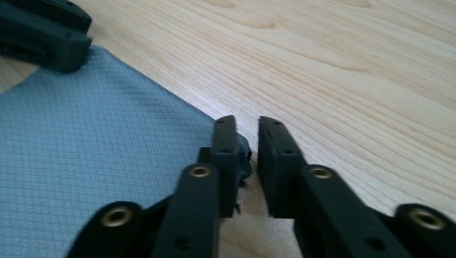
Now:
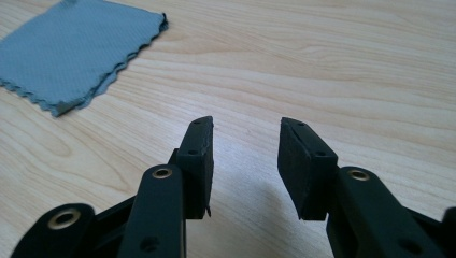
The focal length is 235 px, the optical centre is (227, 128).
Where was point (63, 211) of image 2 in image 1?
on the gripper
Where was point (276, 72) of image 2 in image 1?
out of view
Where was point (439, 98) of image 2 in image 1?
out of view
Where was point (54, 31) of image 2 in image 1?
[35, 131]
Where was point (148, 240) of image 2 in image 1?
on the gripper
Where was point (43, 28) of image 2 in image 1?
[16, 121]
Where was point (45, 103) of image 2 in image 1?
out of view
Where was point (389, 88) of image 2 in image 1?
out of view
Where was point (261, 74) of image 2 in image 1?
out of view
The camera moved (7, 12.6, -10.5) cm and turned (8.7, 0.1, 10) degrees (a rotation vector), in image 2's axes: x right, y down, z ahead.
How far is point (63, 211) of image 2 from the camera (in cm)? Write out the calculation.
In image 1: it moves with the camera, so can't triangulate
Depth by eye ≈ 5.9 cm
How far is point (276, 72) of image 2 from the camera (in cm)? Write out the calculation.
In image 1: out of view, so can't triangulate
Depth by eye ≈ 17.1 cm
